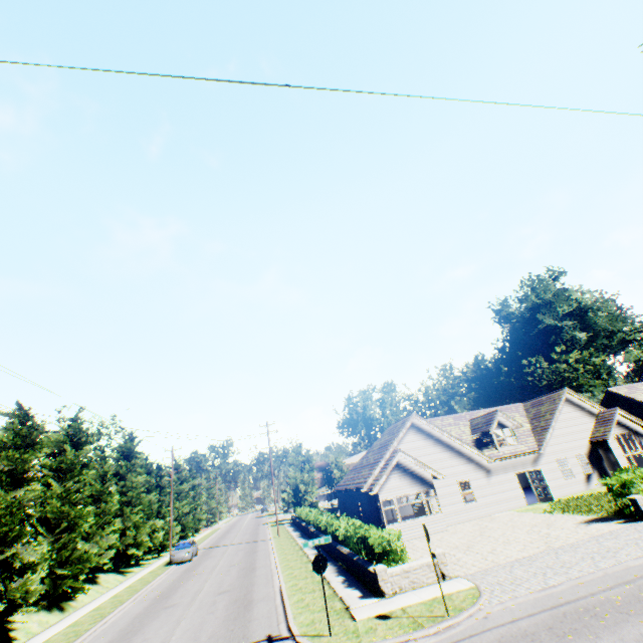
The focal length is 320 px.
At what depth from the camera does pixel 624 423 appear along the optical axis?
89.3 feet

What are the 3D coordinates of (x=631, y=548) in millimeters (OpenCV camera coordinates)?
(11313, 8269, 11734)

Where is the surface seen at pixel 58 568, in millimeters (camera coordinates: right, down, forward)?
(-16357, 15356, 20016)

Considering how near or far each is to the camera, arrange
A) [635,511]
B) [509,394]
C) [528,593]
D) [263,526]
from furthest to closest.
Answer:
[509,394]
[263,526]
[635,511]
[528,593]

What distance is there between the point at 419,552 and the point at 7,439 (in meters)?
22.8

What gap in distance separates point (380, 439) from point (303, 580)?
14543mm

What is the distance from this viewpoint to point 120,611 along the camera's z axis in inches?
701

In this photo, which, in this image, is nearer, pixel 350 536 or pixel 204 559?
pixel 350 536

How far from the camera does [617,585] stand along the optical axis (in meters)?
9.34

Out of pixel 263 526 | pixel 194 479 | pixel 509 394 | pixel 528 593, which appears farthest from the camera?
pixel 509 394

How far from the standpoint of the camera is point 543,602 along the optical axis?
364 inches

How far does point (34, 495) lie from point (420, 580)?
1974 centimetres

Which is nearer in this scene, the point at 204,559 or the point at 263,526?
the point at 204,559

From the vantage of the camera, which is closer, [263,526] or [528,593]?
[528,593]

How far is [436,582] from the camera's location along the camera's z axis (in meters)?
12.2

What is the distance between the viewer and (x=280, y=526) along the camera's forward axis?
4325 cm

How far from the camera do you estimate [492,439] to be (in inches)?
1033

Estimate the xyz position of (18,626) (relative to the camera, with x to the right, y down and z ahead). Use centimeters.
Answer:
(-1541, 1552, 1636)

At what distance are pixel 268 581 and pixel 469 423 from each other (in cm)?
2123

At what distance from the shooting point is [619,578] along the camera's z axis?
31.9 ft

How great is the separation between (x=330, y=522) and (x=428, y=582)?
11143mm

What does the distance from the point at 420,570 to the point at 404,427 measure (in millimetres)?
12634

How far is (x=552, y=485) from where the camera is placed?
24891 millimetres
